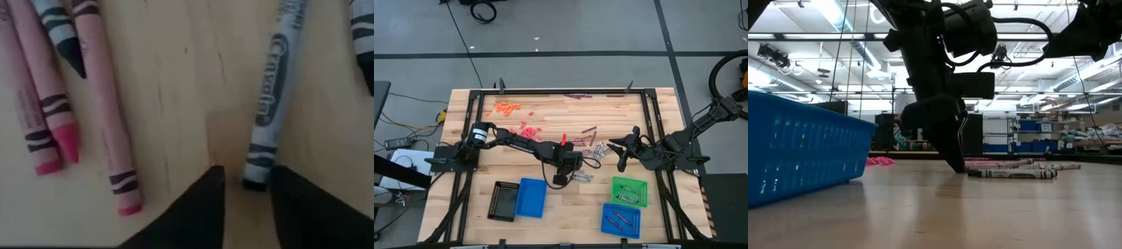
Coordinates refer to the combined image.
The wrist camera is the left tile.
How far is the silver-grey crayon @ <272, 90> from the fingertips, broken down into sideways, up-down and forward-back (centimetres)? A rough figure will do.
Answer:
0 centimetres to the right, 3 centimetres up, 0 centimetres forward.
